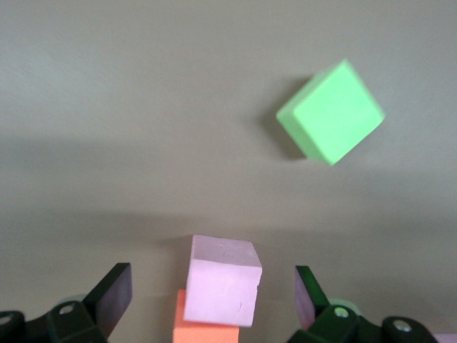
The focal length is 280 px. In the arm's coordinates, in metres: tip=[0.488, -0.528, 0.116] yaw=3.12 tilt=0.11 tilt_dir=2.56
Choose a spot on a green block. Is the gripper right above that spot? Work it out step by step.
Green block: at (333, 112)
Going straight down, the gripper lands at: (210, 216)
Gap right in the picture ≈ 0.101 m
Gap up in the picture ≈ 0.101 m
Picture right, in the arm's axes = (cos(yaw), sin(yaw)) = (cos(3.12), sin(3.12)) = (-1.000, 0.022)
Picture up, in the arm's axes = (-sin(yaw), cos(yaw)) = (-0.022, -1.000)
Move = gap right × picture right + gap up × picture up = 0.101 × (-1.000, 0.022) + 0.101 × (-0.022, -1.000) = (-0.103, -0.099) m
Target = tip + move = (0.488, -0.528) + (-0.103, -0.099) = (0.385, -0.627) m
Length of the move = √((-0.103)² + (-0.099)²) = 0.143 m
Lined up (within 0.02 m)? 0.143 ≥ 0.02, so no
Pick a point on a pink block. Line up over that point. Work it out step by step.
Pink block: at (224, 275)
Going straight down, the gripper lands at: (210, 216)
Gap right in the picture ≈ 0.011 m
Gap up in the picture ≈ -0.033 m
Picture right, in the arm's axes = (cos(yaw), sin(yaw)) = (cos(3.12), sin(3.12)) = (-1.000, 0.022)
Picture up, in the arm's axes = (-sin(yaw), cos(yaw)) = (-0.022, -1.000)
Move = gap right × picture right + gap up × picture up = 0.011 × (-1.000, 0.022) + (-0.033) × (-0.022, -1.000) = (-0.010, 0.033) m
Target = tip + move = (0.488, -0.528) + (-0.010, 0.033) = (0.478, -0.495) m
Length of the move = √((-0.010)² + 0.033²) = 0.034 m
Already lined up (within 0.02 m)? 0.034 ≥ 0.02, so no
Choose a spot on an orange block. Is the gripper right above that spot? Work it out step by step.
Orange block: at (186, 331)
Going straight down, the gripper lands at: (210, 216)
Gap right in the picture ≈ -0.023 m
Gap up in the picture ≈ -0.086 m
Picture right, in the arm's axes = (cos(yaw), sin(yaw)) = (cos(3.12), sin(3.12)) = (-1.000, 0.022)
Picture up, in the arm's axes = (-sin(yaw), cos(yaw)) = (-0.022, -1.000)
Move = gap right × picture right + gap up × picture up = -0.023 × (-1.000, 0.022) + (-0.086) × (-0.022, -1.000) = (0.025, 0.085) m
Target = tip + move = (0.488, -0.528) + (0.025, 0.085) = (0.513, -0.443) m
Length of the move = √(0.025² + 0.085²) = 0.089 m
Lined up (within 0.02 m)? 0.089 ≥ 0.02, so no
